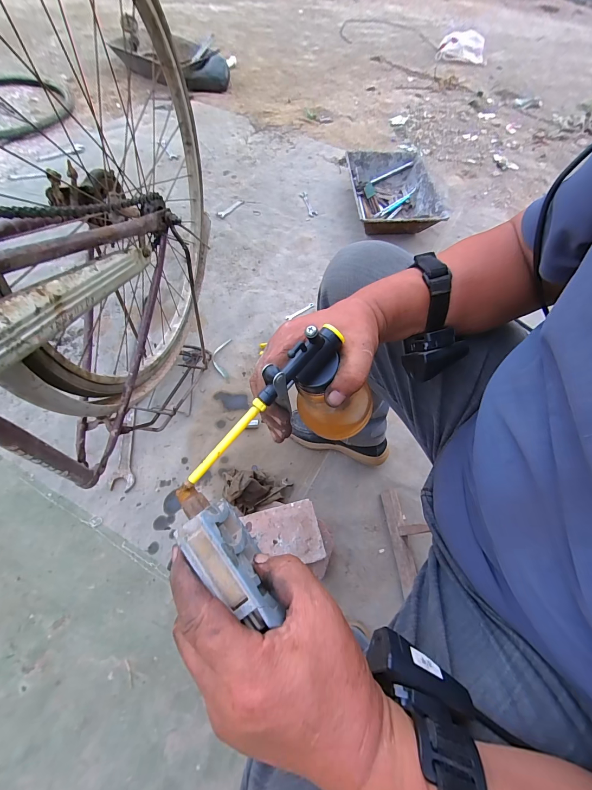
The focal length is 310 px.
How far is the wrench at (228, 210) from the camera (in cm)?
123.2
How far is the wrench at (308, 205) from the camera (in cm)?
128.2
